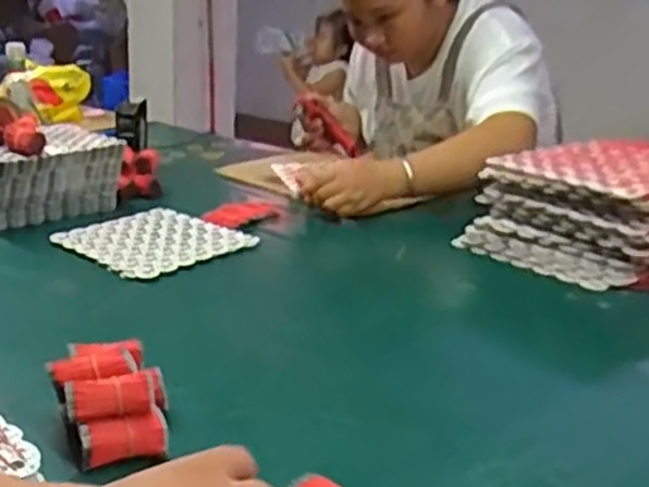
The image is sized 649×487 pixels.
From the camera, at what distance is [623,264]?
1063 mm

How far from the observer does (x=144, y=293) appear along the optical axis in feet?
3.202

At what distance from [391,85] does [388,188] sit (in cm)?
43.9

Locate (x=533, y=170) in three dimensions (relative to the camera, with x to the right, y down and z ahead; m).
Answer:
(0.249, -0.085, 1.140)

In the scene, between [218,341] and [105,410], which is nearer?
[105,410]

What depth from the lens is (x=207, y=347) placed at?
903 mm

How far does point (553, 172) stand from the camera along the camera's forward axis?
3.663 ft

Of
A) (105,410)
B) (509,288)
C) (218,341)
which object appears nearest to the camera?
(105,410)

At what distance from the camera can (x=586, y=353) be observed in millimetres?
983

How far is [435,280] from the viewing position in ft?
3.851

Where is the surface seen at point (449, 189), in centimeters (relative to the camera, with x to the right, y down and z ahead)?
(17.6, -7.6, 135.0)

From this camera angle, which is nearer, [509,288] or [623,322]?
[623,322]

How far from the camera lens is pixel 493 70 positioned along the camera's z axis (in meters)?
1.419

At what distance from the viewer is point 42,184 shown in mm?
1195

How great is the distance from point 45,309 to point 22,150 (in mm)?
438

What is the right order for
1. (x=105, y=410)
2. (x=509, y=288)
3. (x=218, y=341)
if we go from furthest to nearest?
(x=509, y=288) → (x=218, y=341) → (x=105, y=410)

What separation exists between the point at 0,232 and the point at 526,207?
2.377 feet

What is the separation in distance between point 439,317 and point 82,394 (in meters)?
0.620

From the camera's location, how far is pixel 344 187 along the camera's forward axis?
1.267 metres

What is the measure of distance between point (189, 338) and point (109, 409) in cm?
30.5

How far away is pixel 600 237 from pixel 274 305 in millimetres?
390

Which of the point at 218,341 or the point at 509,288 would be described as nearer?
the point at 218,341

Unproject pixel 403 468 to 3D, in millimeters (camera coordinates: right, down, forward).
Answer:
(59, 182, 669)
